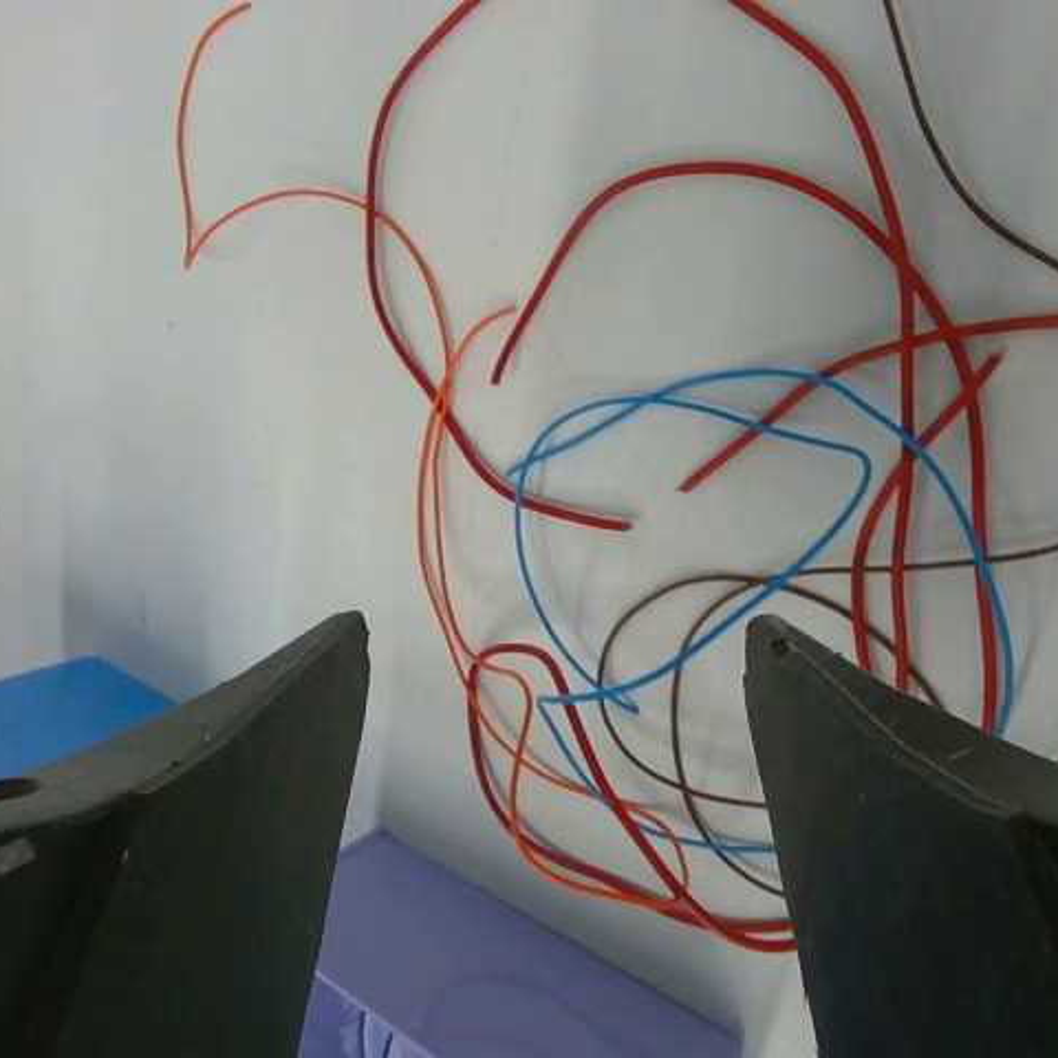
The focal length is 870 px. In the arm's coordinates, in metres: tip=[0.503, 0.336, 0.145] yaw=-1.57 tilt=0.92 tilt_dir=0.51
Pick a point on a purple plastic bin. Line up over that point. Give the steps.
Purple plastic bin: pixel (435, 970)
Spot straight below the gripper: (782, 551)
Error right in the picture: about -0.103 m
Error up in the picture: about -0.146 m
Picture right, in the arm's axes = (cos(yaw), sin(yaw)) = (cos(-1.57), sin(-1.57)) = (0.001, -1.000)
Picture up, in the arm's axes = (-sin(yaw), cos(yaw)) = (1.000, 0.001)
Move = error right * picture right + error up * picture up = -0.103 * (0.001, -1.000) + (-0.146) * (1.000, 0.001) = (-0.146, 0.103) m
New position = tip + move = (0.503, 0.336) + (-0.146, 0.103) = (0.357, 0.439) m
Distance to move = sqrt((-0.146)^2 + 0.103^2) = 0.179 m
Already lined up (within 0.02 m)? 0.179 >= 0.02, so no
